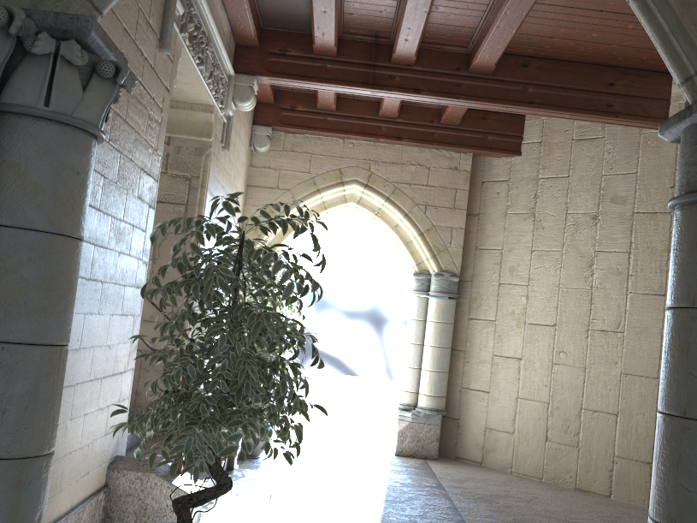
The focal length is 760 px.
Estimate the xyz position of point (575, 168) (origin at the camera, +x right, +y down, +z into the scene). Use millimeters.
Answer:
(2035, -833, 6798)

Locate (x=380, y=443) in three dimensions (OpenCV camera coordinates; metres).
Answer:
(0.33, 1.86, 7.69)

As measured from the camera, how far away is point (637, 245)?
6.31 meters

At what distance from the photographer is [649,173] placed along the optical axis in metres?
6.33

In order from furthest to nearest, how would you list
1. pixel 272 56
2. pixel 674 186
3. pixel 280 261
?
pixel 674 186 > pixel 272 56 > pixel 280 261

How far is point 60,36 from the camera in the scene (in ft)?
5.14

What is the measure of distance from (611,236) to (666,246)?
48cm

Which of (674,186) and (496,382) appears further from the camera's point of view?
(496,382)

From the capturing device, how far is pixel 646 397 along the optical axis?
20.0 ft

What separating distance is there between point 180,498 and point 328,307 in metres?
6.24

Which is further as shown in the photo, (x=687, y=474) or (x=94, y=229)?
(x=94, y=229)

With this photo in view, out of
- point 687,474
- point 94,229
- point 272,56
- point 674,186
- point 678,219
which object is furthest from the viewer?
point 674,186

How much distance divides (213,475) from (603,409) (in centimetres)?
438

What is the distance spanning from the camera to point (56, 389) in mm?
1609

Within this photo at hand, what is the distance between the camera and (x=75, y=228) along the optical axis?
1626 mm

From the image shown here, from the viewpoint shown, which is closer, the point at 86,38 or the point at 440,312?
the point at 86,38

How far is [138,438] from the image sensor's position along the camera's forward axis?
456cm

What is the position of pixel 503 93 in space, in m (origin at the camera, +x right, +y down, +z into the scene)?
(1.17, -1.26, 5.73)

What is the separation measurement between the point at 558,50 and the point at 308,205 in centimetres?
278

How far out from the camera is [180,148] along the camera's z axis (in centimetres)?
521

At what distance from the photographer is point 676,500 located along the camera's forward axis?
157 centimetres

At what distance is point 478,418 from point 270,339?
478 centimetres

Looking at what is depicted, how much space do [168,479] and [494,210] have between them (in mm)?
4679
